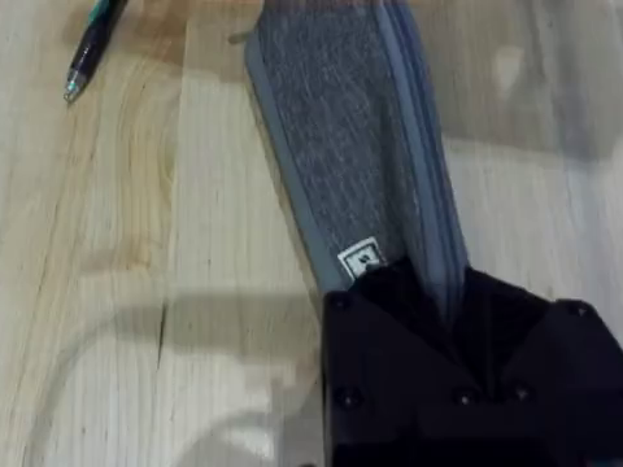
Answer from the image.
which one is more distant pixel (x=257, y=117) or pixel (x=354, y=33)
pixel (x=257, y=117)
Please determine how far apart pixel (x=495, y=219) and pixel (x=487, y=199) are. Report lengths in millimeters.
13 mm
What's the distance to pixel (x=112, y=253) from the camera position? Report lengths in millimeters.
256 mm
What's the range from the camera to pixel (x=487, y=199)? Report lengths in millimeters.
274 mm
How far is pixel (x=580, y=152) away from pixel (x=544, y=126)? Report lengths in millimeters.
26 mm
depth from camera for pixel (x=580, y=152)
Report lengths in millimeters.
285 mm
